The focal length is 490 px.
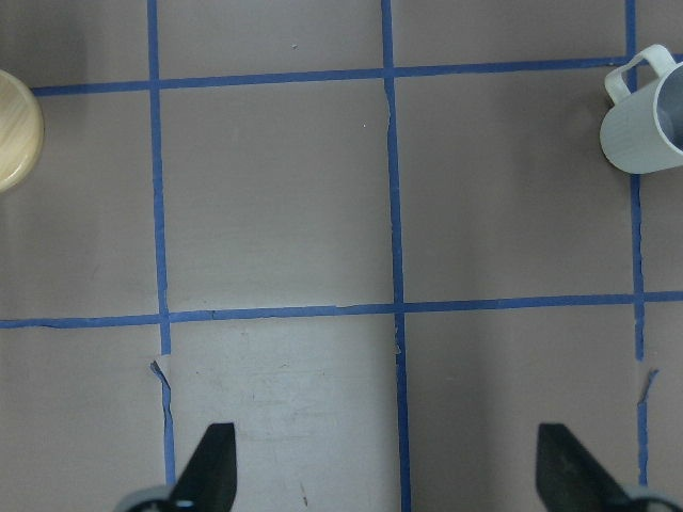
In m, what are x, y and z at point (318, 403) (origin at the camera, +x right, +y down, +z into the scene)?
(-0.026, 0.147, 0.501)

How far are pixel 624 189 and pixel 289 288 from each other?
13.74 inches

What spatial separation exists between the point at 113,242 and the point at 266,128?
0.194 m

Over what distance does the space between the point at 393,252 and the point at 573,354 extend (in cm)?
20.7

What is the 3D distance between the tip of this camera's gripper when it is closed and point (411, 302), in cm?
34.2

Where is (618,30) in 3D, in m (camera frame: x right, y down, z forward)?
(0.273, -0.227, 0.491)

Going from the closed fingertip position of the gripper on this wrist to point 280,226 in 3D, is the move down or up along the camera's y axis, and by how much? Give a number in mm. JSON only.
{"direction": "up", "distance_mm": 89}

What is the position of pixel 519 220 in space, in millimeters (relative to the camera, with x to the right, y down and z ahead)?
(175, -38, 494)

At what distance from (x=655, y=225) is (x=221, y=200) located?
1.428 feet

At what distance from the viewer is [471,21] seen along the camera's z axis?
493mm

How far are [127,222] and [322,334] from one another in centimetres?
22.9

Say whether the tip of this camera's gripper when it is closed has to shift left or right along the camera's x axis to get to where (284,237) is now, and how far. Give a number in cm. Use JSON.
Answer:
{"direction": "left", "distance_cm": 7.3}

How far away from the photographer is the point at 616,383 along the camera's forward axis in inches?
19.42

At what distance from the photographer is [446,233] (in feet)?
1.627

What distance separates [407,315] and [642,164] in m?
0.260

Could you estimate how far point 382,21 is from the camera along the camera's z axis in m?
0.496

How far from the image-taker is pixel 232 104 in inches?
19.68

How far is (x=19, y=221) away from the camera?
0.506 m

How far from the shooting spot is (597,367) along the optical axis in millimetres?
494

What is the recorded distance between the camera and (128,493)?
50.7 centimetres

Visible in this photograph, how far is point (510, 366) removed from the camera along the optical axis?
496mm

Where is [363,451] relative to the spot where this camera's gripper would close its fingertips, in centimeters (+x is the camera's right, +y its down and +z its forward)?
(0.7, 13.8, 34.0)
